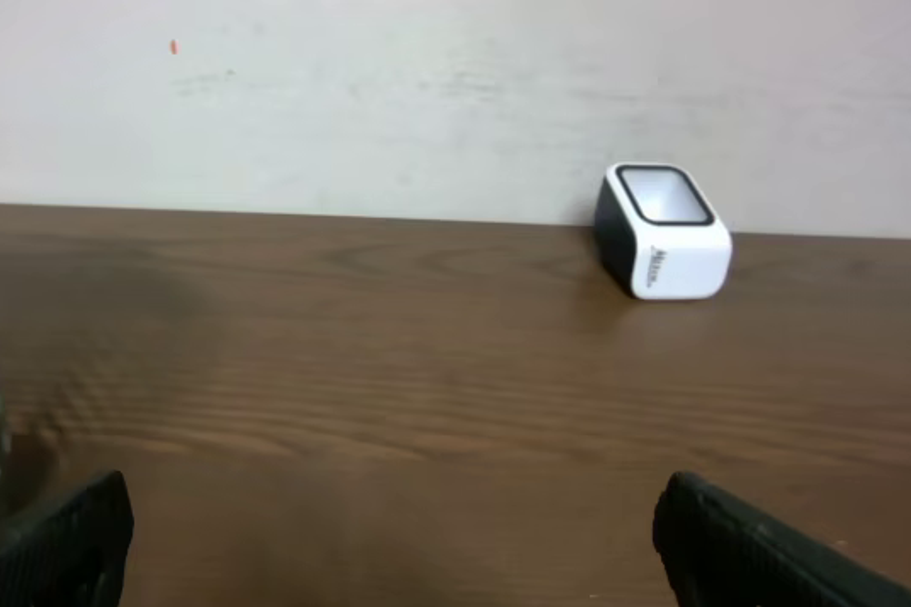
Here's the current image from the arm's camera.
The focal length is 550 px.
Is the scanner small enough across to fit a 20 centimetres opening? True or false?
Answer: True.
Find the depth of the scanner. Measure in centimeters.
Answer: 46.3 centimetres.
